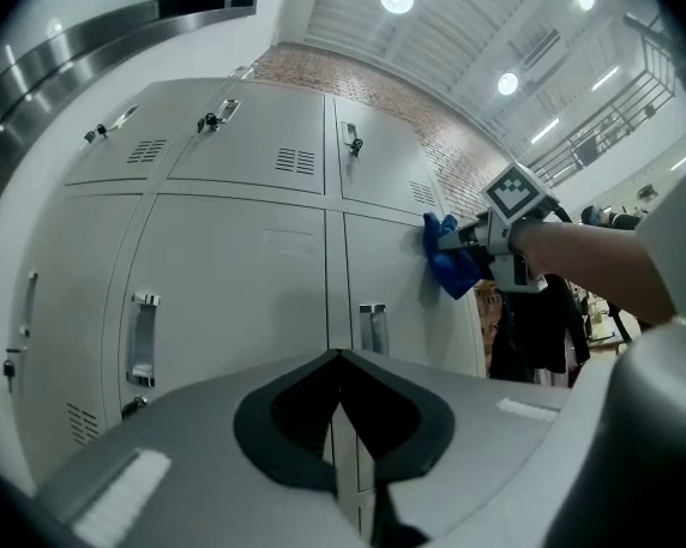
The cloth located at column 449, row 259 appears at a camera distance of 29.3 cm.
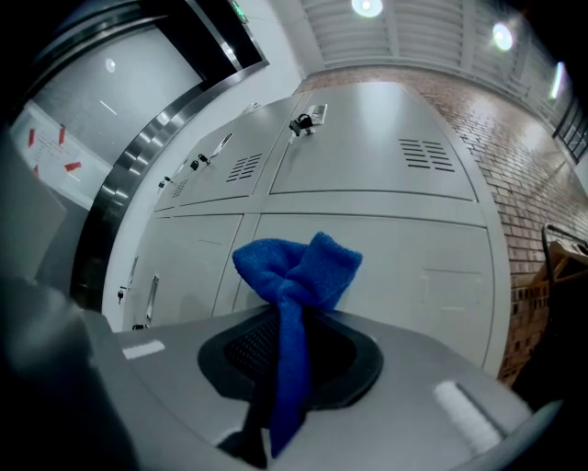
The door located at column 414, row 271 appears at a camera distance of 9.1 cm.
